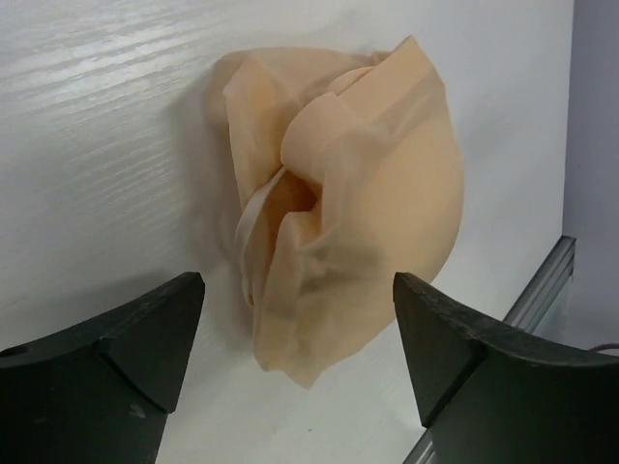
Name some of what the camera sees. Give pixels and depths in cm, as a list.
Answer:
- white table [106, 116]: 12.7 cm

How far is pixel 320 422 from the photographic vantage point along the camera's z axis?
0.810 feet

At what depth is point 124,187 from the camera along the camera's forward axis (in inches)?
5.35

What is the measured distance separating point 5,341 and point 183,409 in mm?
79

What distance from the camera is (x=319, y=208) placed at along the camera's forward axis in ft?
0.464

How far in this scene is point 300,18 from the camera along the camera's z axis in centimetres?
17.1

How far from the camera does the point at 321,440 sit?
0.252 m

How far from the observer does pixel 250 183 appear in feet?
0.459

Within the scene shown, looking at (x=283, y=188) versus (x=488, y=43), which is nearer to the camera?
(x=283, y=188)

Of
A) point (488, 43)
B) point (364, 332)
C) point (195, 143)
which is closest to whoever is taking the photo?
point (195, 143)

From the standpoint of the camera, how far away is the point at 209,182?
158 mm

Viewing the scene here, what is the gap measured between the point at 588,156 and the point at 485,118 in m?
0.293

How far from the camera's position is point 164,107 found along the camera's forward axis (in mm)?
140

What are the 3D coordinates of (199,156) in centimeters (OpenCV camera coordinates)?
(-4.5, -3.3, 15.2)

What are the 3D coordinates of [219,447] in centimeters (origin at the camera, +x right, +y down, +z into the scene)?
(-4.8, 10.7, 19.2)

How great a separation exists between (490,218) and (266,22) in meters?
0.289

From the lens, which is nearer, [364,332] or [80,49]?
[80,49]

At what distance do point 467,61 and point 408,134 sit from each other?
160 mm
